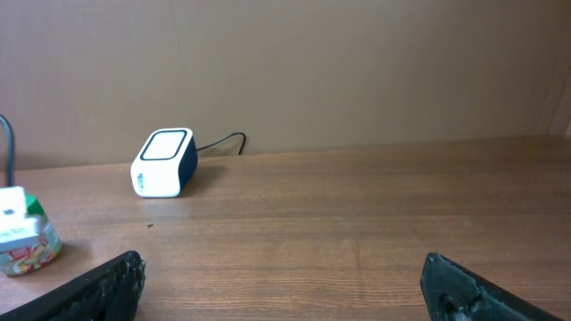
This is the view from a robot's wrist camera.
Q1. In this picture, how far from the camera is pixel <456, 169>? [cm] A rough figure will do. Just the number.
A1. 51

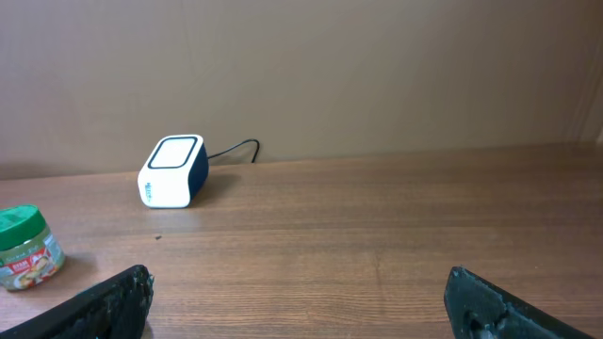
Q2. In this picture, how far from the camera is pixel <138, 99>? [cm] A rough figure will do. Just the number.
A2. 61

